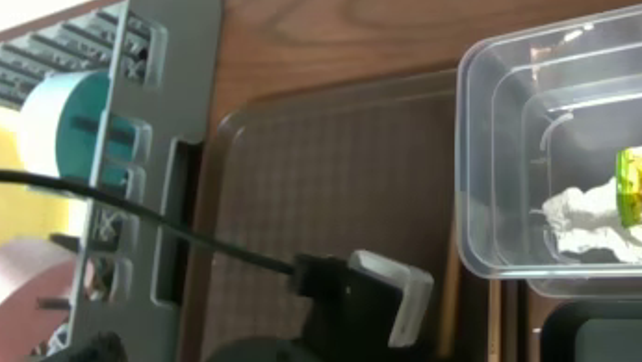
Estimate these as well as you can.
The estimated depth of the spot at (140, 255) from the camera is 54 centimeters.
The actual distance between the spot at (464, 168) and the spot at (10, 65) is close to 65 centimeters.
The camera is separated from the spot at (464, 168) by 31 centimeters.
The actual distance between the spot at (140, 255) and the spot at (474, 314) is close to 29 centimeters.
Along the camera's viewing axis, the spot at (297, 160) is 52 centimeters out.
